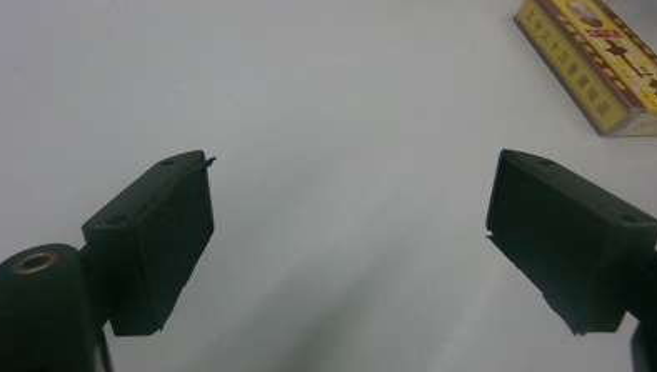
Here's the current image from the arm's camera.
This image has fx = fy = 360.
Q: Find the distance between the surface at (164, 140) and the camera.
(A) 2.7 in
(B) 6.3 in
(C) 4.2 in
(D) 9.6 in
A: (B)
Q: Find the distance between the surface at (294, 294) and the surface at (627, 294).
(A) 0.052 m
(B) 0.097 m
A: (B)
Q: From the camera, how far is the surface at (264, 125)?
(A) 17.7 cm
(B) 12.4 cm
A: (A)
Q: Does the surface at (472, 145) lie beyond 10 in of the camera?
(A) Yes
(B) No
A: (B)
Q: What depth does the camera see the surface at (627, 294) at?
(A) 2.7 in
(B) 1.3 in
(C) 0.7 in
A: (A)
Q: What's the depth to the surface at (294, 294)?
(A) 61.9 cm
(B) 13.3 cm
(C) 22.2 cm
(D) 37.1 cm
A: (B)
